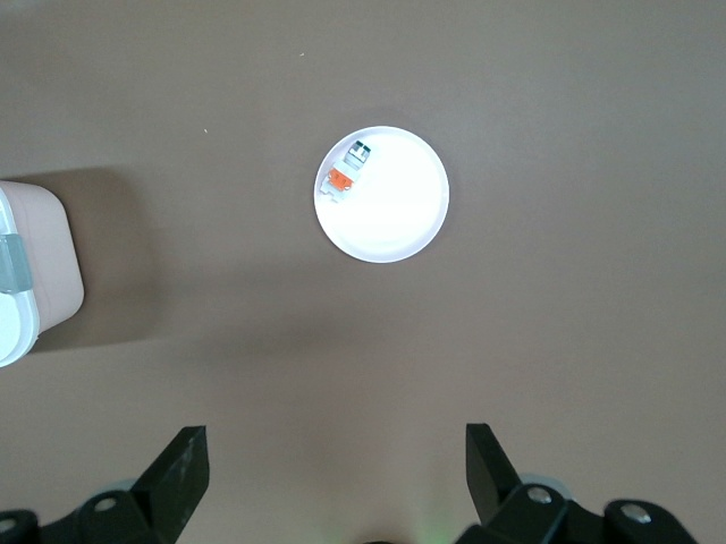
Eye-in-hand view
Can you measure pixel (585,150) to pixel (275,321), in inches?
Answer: 20 inches
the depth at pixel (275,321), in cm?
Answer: 65 centimetres
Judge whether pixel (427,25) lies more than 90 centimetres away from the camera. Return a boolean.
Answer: false
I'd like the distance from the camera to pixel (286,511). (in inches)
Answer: 28 inches
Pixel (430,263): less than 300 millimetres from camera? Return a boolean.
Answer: false
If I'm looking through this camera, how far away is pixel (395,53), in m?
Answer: 0.58 metres
